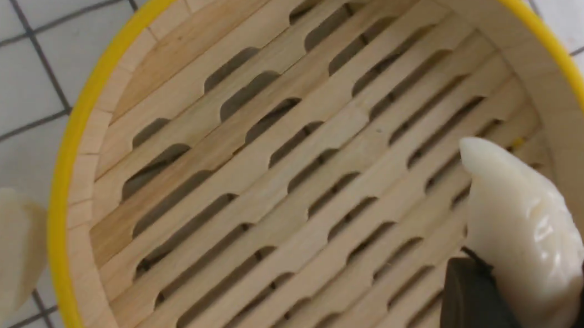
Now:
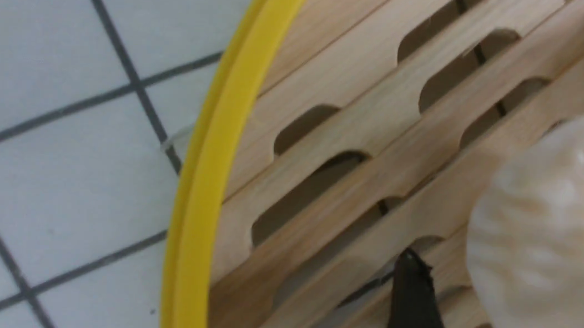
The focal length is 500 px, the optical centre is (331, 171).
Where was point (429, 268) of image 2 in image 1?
on the gripper
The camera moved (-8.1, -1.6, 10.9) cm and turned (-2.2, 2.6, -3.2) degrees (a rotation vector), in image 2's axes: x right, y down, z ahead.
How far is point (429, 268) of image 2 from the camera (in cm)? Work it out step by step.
In image 1: it moves with the camera, so can't triangulate
Depth ~ 10.6 cm
